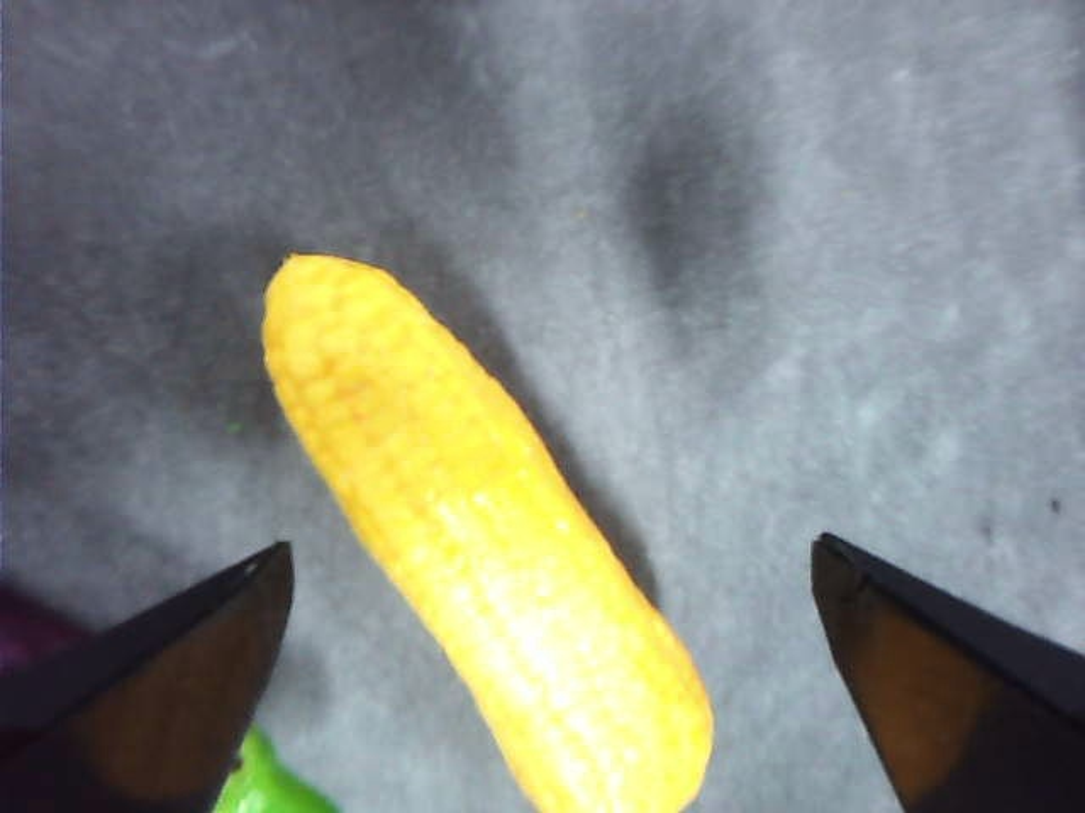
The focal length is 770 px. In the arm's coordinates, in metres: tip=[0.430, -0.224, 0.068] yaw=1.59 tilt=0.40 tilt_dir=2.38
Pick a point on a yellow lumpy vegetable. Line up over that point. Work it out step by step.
Yellow lumpy vegetable: pixel (450, 490)
Where the gripper would land: (537, 546)
Gap right in the image: about -0.016 m
Gap up in the image: about 0.012 m
Image right, in the arm's axes = (cos(yaw), sin(yaw)) = (cos(1.59), sin(1.59)) = (-0.019, 1.000)
Image up, in the arm's axes = (-sin(yaw), cos(yaw)) = (-1.000, -0.019)
Move = gap right * image right + gap up * image up = -0.016 * (-0.019, 1.000) + 0.012 * (-1.000, -0.019) = (-0.012, -0.016) m
Goal = tip + move = (0.430, -0.224) + (-0.012, -0.016) = (0.418, -0.240) m
Distance to move = sqrt((-0.012)^2 + (-0.016)^2) = 0.02000 m
Lined up to begin with (within 0.02 m)? 0.02000 >= 0.02, so no
